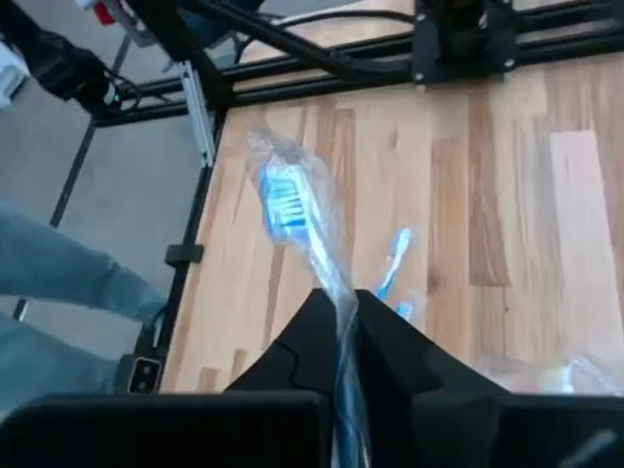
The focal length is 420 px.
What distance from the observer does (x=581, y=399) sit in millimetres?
36

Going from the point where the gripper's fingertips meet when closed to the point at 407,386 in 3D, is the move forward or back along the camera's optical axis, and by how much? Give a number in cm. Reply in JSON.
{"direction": "back", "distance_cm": 4.9}

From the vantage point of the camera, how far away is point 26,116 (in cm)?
245.7

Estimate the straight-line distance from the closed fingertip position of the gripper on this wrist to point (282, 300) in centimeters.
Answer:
41.2

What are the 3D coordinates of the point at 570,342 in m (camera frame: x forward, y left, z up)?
(0.400, -0.242, -0.102)

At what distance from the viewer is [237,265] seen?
0.557 metres

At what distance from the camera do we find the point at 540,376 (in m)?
0.397

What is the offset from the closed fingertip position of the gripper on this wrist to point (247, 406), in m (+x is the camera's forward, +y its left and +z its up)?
(-0.074, 0.013, 0.004)

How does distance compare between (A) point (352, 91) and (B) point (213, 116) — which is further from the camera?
(B) point (213, 116)

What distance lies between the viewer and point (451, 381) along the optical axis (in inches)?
2.42

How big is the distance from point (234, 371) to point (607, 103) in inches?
20.78

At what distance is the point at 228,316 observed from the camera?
0.530 metres

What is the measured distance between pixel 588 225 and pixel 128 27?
1.577 meters

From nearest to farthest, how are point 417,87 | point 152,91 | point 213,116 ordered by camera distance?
point 417,87 → point 213,116 → point 152,91

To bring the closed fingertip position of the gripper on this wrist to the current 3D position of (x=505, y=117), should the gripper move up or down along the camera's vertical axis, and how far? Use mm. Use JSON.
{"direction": "up", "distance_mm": 160}

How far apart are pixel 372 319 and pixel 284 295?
436 mm

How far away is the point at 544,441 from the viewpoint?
0.035 m

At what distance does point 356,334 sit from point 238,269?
47.9cm

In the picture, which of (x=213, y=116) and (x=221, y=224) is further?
(x=213, y=116)

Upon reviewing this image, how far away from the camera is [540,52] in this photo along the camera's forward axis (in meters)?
0.522

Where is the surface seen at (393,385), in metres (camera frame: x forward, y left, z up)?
(0.064, -0.012, -0.023)

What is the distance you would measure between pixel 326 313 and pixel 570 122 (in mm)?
515

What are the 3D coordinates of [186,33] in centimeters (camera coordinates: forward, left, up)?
(56.1, 16.9, 27.0)

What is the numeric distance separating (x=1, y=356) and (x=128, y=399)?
90.7 cm

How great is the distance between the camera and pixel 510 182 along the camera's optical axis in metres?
0.482

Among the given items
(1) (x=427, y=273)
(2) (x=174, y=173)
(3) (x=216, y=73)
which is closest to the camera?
(1) (x=427, y=273)

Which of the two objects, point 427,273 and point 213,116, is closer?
point 427,273
